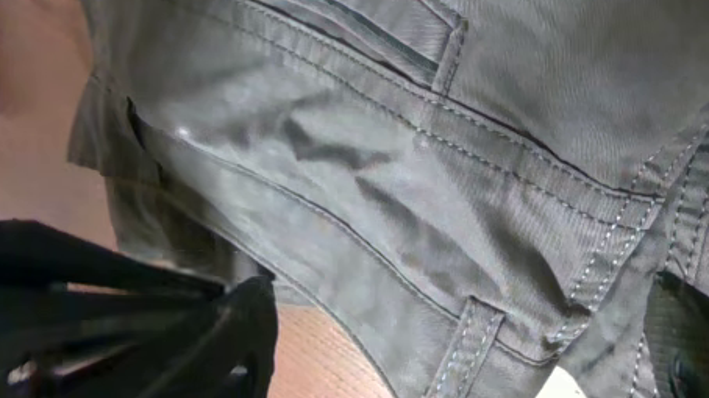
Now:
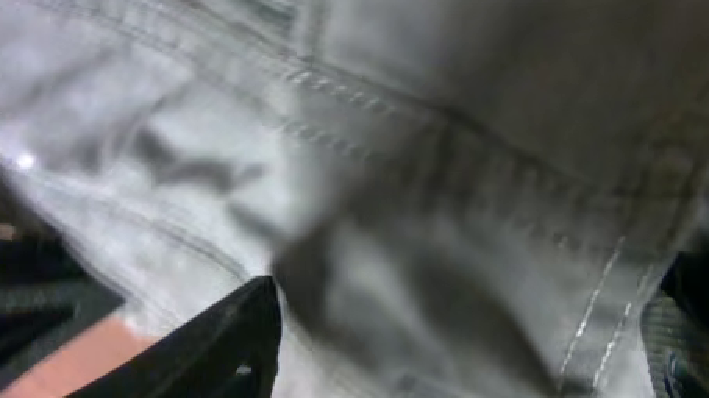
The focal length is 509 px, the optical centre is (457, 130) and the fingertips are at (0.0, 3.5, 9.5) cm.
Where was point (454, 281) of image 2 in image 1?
[518, 238]
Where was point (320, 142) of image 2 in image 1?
[440, 144]
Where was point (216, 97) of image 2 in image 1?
[357, 105]
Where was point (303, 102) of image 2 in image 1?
[433, 119]
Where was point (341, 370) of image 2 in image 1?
[425, 292]
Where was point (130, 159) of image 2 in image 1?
[275, 141]
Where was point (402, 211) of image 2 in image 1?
[488, 191]
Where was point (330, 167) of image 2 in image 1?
[444, 160]
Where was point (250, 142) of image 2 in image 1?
[380, 138]
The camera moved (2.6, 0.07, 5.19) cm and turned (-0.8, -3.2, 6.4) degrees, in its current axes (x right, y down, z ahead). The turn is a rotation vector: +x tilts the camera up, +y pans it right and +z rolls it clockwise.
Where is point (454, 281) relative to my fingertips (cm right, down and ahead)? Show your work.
Match in image 1: (518, 238)
Lens distortion: small
Without the rotation = (518, 238) rotated by (0.8, 3.2, -6.4) degrees = (558, 222)
Shift in x = 558 - 454 = 104 px
Pixels from centre = 558 - 457 = 101 px
Depth = (focal length * move right - pixels from centre * move ahead) / shift = (509 * 2.6 - 101 * 5.19) / 104 = (1323.4 - 524.19) / 104 = 799.21 / 104 = 7.7 cm
Right of the camera = (x - centre x) * depth / focal length = (454 - 457) * 7.7 / 509 = 0.0 cm
Down from the camera = (y - centre y) * depth / focal length = (281 - 130) * 7.7 / 509 = 2.3 cm
From the fingertips = (right, down, depth) - fingertips = (0.0, 2.3, 7.7) - (0.0, 3.5, 9.5) = (0.0, -1.2, -1.8) cm
Would the fingertips close on that exact spot? no
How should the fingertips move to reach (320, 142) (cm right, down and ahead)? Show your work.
Match in image 1: (440, 144)
Lens distortion: small
Without the rotation = (440, 144) rotated by (0.8, 3.2, -6.4) degrees = (470, 137)
Shift in x = 470 - 320 = 150 px
Pixels from centre = 470 - 457 = 13 px
Depth = (focal length * move right - pixels from centre * move ahead) / shift = (509 * 2.6 - 13 * 5.19) / 150 = (1323.4 - 67.47) / 150 = 1255.93 / 150 = 8.4 cm
Right of the camera = (x - centre x) * depth / focal length = (320 - 457) * 8.4 / 509 = -2.3 cm
Down from the camera = (y - centre y) * depth / focal length = (142 - 130) * 8.4 / 509 = 0.2 cm
From the fingertips = (right, down, depth) - fingertips = (-2.3, 0.2, 8.4) - (0.0, 3.5, 9.5) = (-2.3, -3.3, -1.1) cm
Would the fingertips close on that exact spot? no
